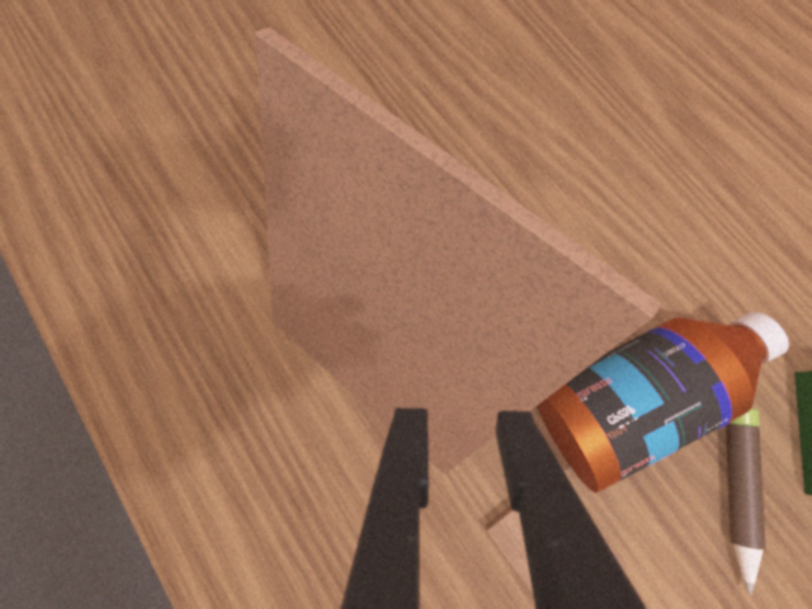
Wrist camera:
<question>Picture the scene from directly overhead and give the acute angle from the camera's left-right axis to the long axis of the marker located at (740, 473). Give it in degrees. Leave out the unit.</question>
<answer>84</answer>
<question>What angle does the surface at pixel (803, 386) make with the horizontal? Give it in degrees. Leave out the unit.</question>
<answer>90</answer>
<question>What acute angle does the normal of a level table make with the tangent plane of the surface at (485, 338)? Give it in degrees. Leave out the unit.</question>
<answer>26</answer>
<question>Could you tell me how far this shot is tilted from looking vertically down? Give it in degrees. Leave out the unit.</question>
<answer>13</answer>
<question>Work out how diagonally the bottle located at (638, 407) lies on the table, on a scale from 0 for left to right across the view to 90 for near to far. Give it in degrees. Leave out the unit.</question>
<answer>27</answer>
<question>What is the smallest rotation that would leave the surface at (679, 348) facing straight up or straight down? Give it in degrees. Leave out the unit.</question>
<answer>35</answer>
